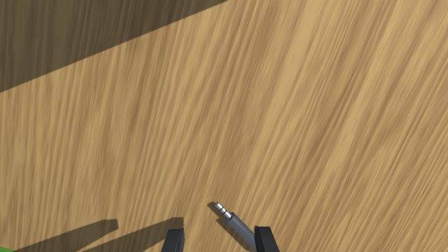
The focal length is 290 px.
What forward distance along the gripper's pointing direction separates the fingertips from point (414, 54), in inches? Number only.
2
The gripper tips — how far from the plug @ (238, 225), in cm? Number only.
4
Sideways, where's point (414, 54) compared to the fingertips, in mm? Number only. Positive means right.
117
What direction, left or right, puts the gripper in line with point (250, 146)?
right
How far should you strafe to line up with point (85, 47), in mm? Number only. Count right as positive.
-73
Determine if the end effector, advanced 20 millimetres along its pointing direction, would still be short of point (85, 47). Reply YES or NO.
YES
